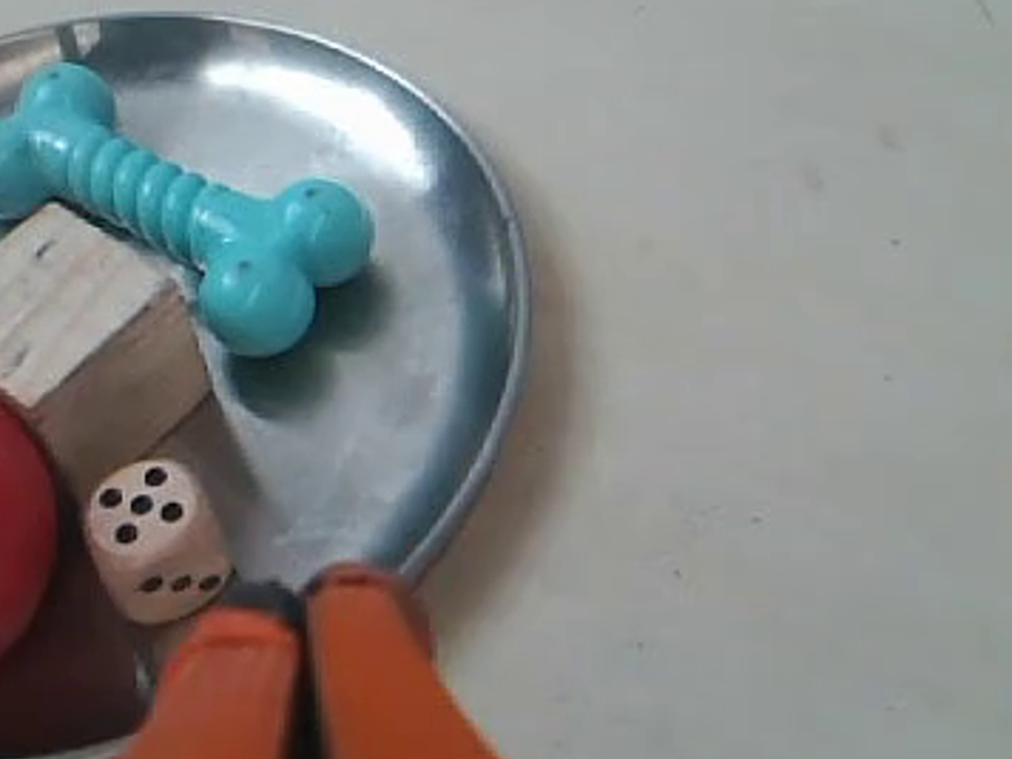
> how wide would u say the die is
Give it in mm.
29
